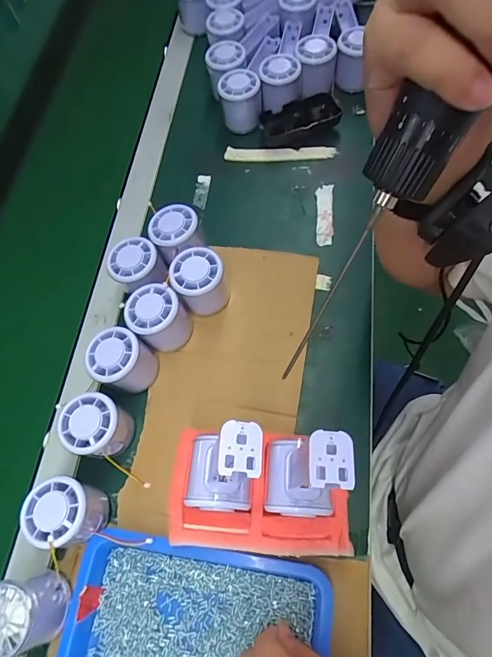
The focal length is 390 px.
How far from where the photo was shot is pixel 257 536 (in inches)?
12.71

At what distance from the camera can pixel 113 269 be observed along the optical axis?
1.406 ft

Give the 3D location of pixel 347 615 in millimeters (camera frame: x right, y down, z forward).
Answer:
(92, 261, 347)

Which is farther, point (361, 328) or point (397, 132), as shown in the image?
point (361, 328)

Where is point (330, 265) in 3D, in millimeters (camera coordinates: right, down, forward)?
(100, -74, 467)

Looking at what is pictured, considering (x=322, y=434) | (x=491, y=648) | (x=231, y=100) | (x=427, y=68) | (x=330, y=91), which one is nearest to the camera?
(x=427, y=68)

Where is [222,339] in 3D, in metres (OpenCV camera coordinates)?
(-0.026, 0.012, 0.433)

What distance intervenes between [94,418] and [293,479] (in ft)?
0.629

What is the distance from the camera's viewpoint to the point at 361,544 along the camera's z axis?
353mm

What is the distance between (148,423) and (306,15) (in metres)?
0.570

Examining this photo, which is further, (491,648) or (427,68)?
(491,648)

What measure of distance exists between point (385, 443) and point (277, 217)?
34.9 cm

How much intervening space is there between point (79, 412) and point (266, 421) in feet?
0.599

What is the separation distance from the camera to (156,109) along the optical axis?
0.597m

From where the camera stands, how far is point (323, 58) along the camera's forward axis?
52.0 cm

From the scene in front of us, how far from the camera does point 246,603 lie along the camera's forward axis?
33.3cm

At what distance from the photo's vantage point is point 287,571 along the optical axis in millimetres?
328

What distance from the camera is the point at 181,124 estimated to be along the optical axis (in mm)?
549

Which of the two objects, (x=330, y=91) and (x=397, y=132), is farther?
(x=330, y=91)

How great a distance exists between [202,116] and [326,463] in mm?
514

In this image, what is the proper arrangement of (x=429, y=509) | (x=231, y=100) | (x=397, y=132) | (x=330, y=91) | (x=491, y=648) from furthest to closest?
1. (x=330, y=91)
2. (x=231, y=100)
3. (x=429, y=509)
4. (x=491, y=648)
5. (x=397, y=132)

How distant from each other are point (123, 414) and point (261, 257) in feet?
0.783

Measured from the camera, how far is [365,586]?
35.7 cm
